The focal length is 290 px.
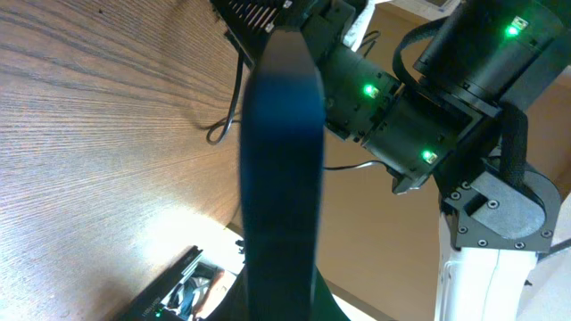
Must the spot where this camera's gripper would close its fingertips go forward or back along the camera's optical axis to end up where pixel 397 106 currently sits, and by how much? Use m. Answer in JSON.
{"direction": "forward", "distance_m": 0.100}

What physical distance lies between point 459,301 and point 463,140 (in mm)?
147

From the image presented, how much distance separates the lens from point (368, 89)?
0.196 meters

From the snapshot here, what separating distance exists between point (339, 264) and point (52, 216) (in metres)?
0.831

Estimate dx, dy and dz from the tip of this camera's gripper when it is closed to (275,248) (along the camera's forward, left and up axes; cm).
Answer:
(-3.9, 0.1, 1.7)

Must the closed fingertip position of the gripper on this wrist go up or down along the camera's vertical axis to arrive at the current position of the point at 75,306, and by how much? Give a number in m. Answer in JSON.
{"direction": "down", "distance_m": 0.102}

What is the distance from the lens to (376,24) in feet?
2.804

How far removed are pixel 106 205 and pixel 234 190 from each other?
489 millimetres

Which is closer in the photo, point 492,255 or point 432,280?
point 492,255

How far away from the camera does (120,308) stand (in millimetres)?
381

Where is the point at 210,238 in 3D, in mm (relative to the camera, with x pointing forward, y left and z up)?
(735, 193, -196)

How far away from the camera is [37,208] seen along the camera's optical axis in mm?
173

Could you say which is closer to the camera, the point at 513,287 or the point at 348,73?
the point at 348,73

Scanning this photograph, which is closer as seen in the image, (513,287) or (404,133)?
(404,133)

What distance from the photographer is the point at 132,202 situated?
10.92 inches

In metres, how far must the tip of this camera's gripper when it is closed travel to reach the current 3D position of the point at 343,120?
0.131

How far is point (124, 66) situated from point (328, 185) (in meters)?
0.752

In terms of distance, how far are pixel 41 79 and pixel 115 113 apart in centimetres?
5.9

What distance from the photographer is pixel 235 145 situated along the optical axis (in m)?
0.536

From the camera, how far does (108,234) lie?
0.864ft

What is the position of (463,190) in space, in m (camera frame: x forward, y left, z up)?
(0.188, -0.116, -0.019)

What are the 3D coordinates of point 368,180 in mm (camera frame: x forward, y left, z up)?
(853, -241, -57)

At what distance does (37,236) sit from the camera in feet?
0.603

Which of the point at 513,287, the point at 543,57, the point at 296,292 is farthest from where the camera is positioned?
the point at 513,287

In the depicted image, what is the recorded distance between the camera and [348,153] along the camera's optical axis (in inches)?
33.04

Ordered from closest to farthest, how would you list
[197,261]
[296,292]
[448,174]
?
[296,292]
[448,174]
[197,261]

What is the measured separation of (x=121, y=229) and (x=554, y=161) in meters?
0.985
